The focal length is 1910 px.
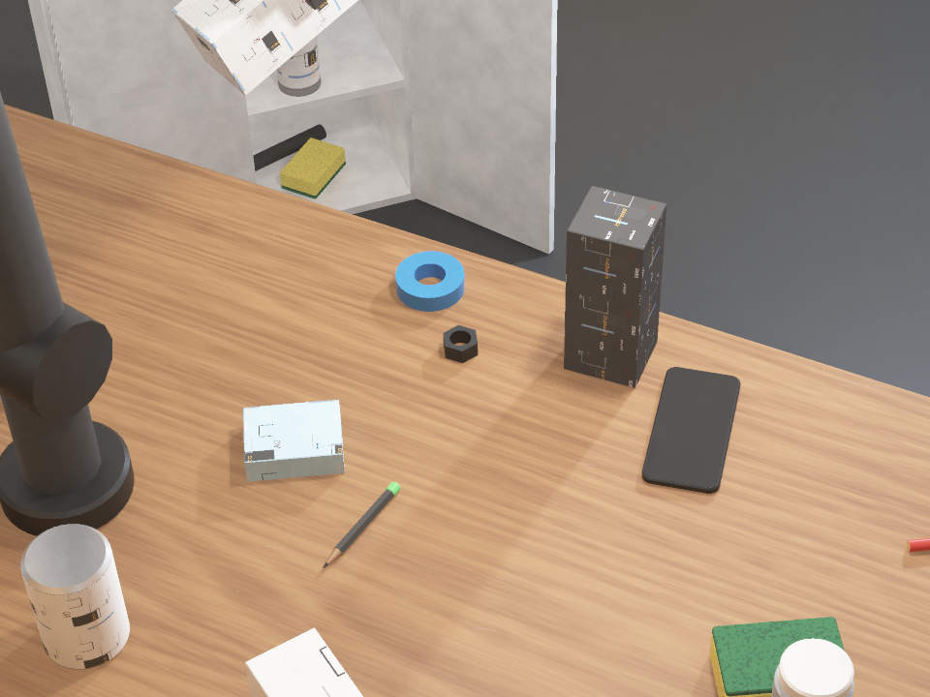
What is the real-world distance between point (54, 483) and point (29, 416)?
8.8 cm

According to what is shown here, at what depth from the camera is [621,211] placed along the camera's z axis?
68.64 inches

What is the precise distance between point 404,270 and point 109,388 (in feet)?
1.038

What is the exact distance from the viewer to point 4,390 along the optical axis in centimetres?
160.3

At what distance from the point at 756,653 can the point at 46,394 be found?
0.624m

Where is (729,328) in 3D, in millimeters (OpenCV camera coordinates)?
(395, -30, 2848)

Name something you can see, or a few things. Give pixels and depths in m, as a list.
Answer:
- nut (460, 337): 1.877 m
- box (293, 440): 1.757 m

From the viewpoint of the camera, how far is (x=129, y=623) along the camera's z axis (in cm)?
164.1

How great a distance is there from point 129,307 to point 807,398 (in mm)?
679

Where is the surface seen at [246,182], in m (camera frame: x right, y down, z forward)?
(-0.236, -0.179, 2.064)

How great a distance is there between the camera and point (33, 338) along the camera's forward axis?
1.572 meters

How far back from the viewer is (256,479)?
175.8 centimetres

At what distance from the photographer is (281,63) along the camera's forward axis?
5.608 ft

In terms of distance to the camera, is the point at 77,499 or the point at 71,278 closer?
the point at 77,499

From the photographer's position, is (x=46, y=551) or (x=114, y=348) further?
(x=114, y=348)

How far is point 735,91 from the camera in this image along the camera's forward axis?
10.680ft

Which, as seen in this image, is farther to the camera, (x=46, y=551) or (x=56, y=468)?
(x=56, y=468)

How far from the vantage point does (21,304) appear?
1.542 meters
